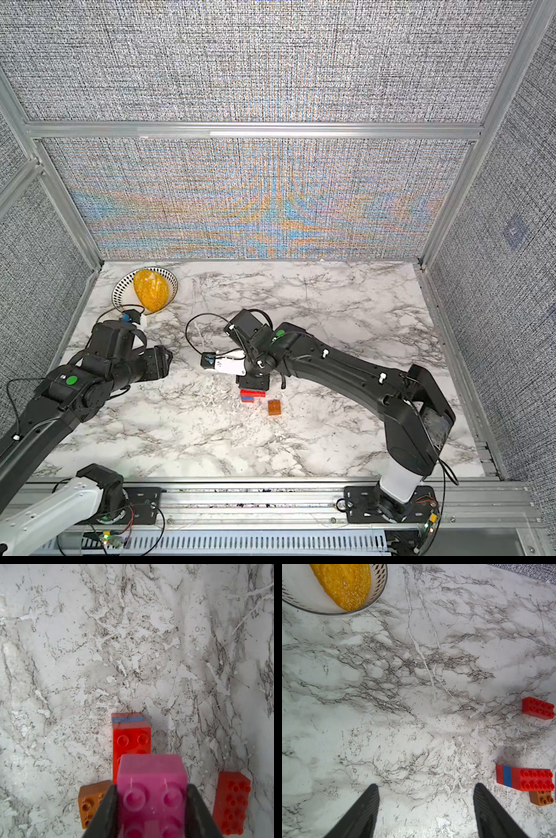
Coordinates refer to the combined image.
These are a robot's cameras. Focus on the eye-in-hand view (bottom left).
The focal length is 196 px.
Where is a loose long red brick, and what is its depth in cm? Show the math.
Position in the image: (232, 802)
Edges: (215, 801), (247, 806)
Apparent size = √((247 − 215)² + (806 − 801)²) = 32 px
Actual size ≈ 3.8 cm
Distance = focal length × actual size ÷ apparent size = 196 × 3.8 ÷ 32 = 23.3 cm
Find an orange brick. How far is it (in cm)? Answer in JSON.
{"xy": [90, 802], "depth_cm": 19.3}
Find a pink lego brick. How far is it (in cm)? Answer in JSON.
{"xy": [150, 798], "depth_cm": 8.6}
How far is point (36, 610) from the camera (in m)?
0.191
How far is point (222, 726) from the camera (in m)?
0.248
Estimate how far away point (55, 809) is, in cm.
20.5
